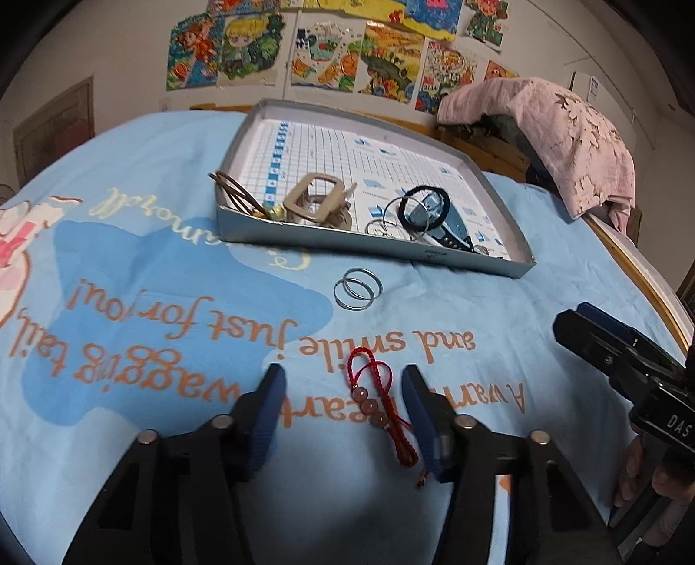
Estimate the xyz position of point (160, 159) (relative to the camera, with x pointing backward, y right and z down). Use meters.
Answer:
(-0.198, -0.189, -0.148)

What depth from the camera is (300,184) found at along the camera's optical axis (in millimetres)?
208

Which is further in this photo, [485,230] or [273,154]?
[485,230]

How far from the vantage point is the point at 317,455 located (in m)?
0.096

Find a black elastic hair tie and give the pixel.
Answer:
(423, 206)

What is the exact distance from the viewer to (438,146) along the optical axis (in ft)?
1.221

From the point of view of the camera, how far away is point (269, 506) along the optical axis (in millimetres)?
75

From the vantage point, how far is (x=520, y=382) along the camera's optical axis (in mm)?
154

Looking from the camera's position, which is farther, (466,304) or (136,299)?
(466,304)

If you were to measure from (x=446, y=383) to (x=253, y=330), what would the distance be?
112 millimetres

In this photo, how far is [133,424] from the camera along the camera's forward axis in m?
0.074

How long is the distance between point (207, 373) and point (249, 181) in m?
0.196

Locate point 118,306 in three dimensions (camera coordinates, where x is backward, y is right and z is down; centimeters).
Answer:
(-11.7, -13.3, 0.2)

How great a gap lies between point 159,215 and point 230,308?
0.108 m

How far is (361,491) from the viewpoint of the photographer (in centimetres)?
8.9

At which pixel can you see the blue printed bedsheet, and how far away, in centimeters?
[499,304], 22.1 centimeters

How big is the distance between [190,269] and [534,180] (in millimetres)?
813

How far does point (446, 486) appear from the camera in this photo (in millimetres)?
94

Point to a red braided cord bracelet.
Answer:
(370,407)

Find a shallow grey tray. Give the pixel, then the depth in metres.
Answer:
(329,241), 0.205 metres

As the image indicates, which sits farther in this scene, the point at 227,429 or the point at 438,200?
the point at 438,200
